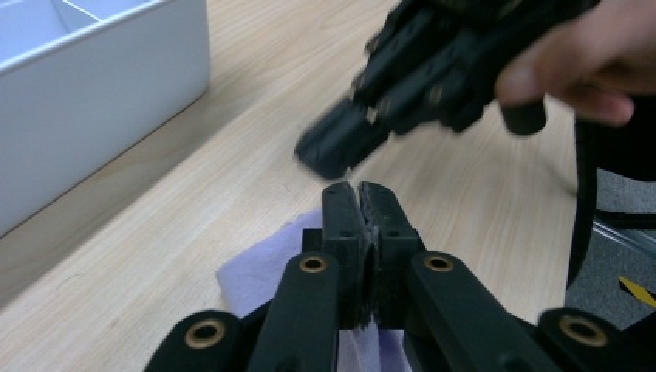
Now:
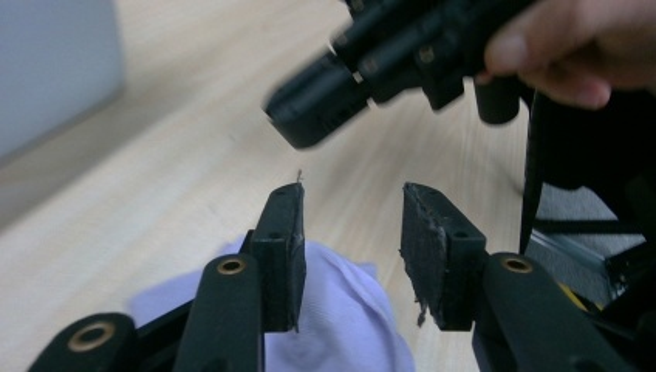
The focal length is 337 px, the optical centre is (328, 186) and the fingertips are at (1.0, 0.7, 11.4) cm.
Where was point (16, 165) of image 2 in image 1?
[134, 151]
